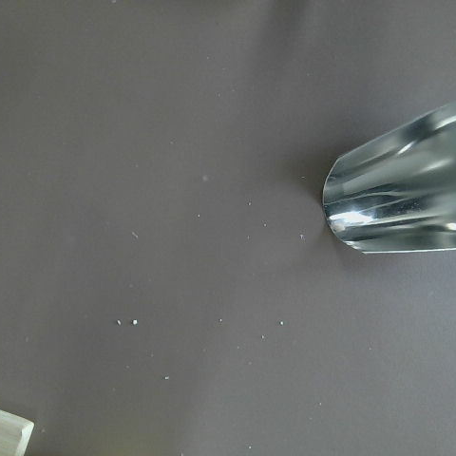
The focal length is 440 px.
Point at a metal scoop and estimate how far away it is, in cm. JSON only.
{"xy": [435, 180], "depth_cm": 29.3}
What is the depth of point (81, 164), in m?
0.313
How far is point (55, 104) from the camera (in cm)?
31.6
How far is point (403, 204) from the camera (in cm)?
29.7
